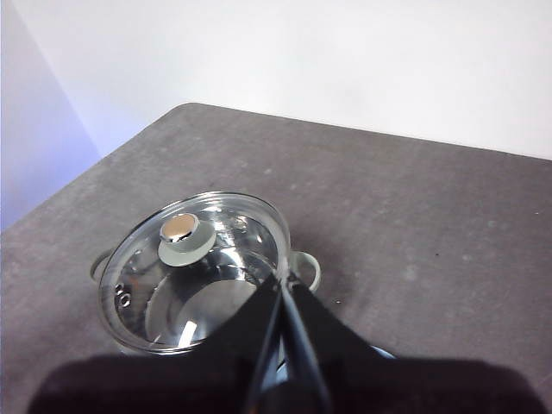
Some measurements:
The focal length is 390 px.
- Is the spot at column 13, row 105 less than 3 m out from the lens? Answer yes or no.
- yes
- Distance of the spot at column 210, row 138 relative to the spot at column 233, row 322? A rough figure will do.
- roughly 0.89 m
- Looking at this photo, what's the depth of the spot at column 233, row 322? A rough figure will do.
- 0.09 m from the camera.
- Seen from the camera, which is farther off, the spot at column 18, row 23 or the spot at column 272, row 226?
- The spot at column 18, row 23 is deeper.
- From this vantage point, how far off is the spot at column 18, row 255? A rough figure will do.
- 0.74 m, roughly.
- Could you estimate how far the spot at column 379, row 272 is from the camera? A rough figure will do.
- 0.58 m from the camera.
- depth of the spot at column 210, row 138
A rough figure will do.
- Maybe 0.94 m.
